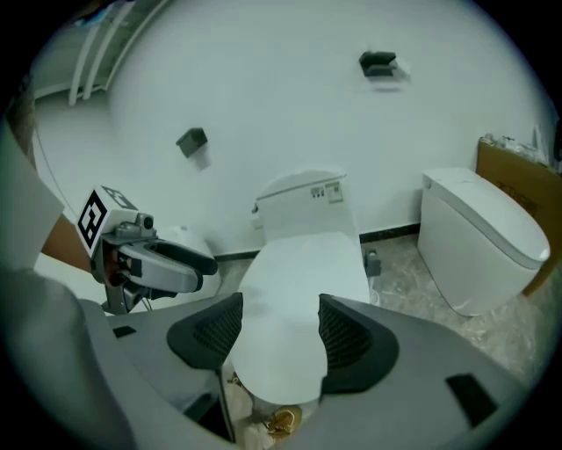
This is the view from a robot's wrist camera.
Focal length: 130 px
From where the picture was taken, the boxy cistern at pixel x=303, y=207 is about 501 mm away.
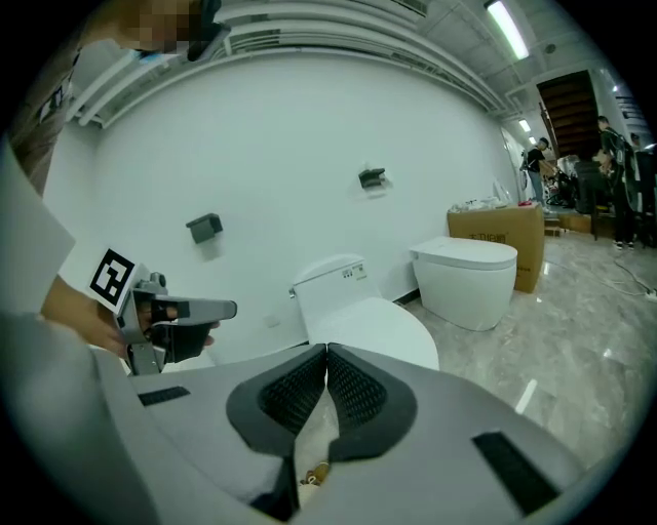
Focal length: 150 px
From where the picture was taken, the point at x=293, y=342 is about 1038 mm away.
